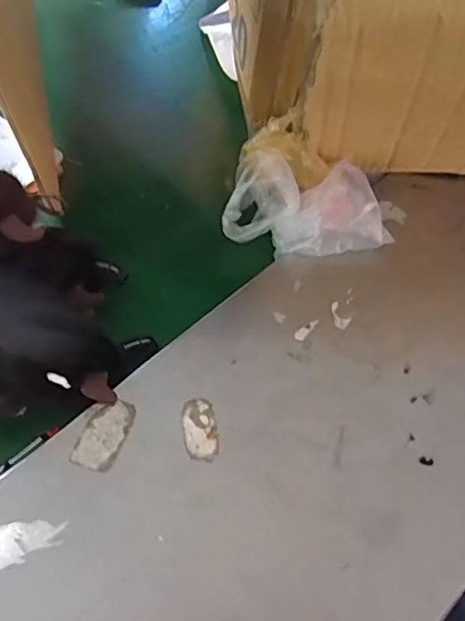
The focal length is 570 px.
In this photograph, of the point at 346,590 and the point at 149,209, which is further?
the point at 149,209

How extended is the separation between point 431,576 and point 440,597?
0.012 m

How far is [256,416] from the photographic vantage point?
382 millimetres

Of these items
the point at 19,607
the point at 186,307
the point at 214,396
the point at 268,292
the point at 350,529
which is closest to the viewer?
the point at 19,607

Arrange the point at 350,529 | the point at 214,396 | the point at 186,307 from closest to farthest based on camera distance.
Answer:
the point at 350,529 → the point at 214,396 → the point at 186,307

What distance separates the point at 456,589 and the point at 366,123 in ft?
1.059

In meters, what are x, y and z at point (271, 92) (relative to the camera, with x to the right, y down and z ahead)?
(0.030, -0.168, 0.446)

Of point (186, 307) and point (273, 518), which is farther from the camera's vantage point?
point (186, 307)

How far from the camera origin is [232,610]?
0.318 meters

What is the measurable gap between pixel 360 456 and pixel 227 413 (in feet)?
0.300

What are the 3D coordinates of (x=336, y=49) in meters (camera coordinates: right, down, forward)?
(0.064, -0.162, 0.360)

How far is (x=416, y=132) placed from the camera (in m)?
0.441

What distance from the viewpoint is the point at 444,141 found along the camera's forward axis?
0.450 m

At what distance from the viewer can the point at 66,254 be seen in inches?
17.44

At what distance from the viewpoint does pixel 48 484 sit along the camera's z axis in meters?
0.348

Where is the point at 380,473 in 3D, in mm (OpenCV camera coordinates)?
(95, 105, 365)

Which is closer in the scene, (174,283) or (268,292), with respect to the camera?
(268,292)

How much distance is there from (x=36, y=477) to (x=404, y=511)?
0.751 ft

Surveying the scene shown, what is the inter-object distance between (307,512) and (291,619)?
0.061 m

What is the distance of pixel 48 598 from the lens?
31.4cm

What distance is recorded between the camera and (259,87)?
0.461 m

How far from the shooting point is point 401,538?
1.126 feet

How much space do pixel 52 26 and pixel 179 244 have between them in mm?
311
